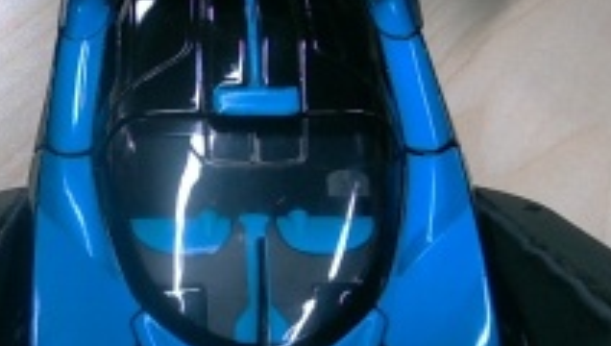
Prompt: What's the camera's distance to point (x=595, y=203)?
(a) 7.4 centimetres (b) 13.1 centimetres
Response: b

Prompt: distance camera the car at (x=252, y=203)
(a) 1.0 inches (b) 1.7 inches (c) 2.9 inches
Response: c

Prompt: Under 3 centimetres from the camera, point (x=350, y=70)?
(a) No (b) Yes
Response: a

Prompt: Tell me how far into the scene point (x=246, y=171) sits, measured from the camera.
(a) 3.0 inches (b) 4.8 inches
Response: a

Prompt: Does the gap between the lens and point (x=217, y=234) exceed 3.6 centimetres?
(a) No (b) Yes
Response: b

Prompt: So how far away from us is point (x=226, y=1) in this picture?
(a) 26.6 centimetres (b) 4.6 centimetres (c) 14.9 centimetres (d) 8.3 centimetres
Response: d

